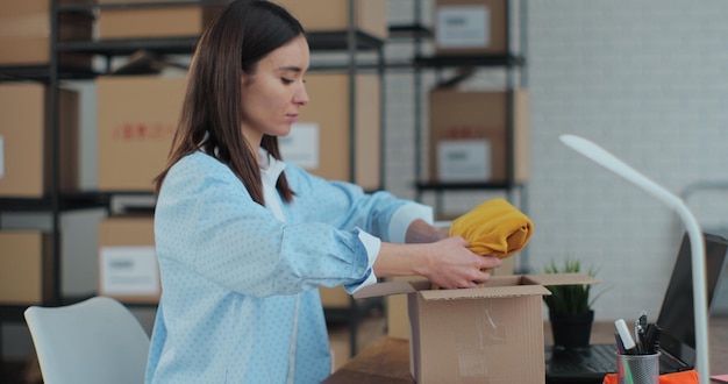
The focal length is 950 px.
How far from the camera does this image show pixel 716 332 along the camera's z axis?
2.10 metres

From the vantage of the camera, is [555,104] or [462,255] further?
[555,104]

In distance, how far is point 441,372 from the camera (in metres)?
1.49

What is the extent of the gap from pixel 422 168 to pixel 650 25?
153cm

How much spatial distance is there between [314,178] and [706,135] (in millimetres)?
3834

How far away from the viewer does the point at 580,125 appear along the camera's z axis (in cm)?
546

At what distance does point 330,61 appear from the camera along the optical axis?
216 inches

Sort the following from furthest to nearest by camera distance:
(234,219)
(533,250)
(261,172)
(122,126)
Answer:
(533,250)
(122,126)
(261,172)
(234,219)

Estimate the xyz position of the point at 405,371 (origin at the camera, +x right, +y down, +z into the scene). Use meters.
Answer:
(0.08, 0.34, 1.81)

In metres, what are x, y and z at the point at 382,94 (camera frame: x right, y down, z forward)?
(0.07, -0.39, 3.77)

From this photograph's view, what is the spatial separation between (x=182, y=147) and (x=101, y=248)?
67.1 inches

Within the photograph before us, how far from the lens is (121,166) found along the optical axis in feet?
10.8

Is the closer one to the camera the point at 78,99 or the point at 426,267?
the point at 426,267

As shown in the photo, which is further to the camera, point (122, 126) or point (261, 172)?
point (122, 126)

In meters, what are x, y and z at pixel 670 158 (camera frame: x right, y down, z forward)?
(1.74, -0.19, 5.39)

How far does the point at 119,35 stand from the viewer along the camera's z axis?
133 inches

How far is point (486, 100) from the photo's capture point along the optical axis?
396cm

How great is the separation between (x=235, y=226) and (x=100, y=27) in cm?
215

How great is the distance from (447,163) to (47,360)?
2.65 metres

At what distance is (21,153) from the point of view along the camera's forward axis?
134 inches

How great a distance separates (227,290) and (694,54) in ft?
14.4

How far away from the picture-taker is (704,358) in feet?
3.72

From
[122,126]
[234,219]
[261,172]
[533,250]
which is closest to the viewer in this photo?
[234,219]
